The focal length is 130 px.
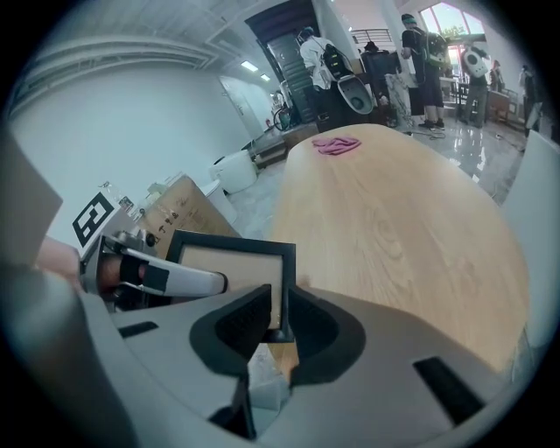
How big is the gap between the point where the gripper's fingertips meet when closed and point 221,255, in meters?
0.06

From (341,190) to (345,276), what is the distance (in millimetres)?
194

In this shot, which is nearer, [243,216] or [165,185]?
[165,185]

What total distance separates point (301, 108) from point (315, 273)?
2764 millimetres

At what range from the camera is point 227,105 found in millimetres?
2346

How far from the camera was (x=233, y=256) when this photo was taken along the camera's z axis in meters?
0.13

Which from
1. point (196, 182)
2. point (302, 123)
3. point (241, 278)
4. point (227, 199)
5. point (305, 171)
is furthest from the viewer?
point (302, 123)

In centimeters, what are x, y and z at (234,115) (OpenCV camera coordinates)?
(-105.5, -256.6, 258.7)

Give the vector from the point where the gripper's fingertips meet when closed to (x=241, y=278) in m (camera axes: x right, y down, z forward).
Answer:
(-0.030, 0.004, 0.018)

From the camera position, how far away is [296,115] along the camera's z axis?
2377mm

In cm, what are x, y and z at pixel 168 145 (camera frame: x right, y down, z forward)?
(-135.4, -94.1, 120.0)

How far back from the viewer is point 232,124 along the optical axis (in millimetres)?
2457

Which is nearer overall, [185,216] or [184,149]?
[185,216]

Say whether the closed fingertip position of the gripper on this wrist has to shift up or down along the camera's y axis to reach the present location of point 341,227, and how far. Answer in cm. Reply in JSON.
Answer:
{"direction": "up", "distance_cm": 4.5}

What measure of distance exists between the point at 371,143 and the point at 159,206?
0.95 meters

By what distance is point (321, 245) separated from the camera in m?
0.21

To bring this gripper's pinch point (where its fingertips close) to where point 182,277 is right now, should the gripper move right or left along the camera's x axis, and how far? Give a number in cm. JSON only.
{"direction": "left", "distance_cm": 7.5}

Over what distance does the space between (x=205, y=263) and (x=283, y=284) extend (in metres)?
0.09

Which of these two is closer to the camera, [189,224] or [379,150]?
[379,150]

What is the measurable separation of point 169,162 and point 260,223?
53.10 inches

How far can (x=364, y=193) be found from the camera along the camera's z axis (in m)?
0.24

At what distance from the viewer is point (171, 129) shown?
1220mm

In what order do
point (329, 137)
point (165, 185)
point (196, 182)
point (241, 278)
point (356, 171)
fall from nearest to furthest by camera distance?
point (241, 278) < point (356, 171) < point (329, 137) < point (165, 185) < point (196, 182)

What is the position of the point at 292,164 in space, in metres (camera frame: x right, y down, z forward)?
(0.055, -0.227, 0.496)

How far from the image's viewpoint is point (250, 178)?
180.9 cm

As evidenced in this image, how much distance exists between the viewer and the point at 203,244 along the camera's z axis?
0.437ft

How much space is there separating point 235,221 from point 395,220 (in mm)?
1319
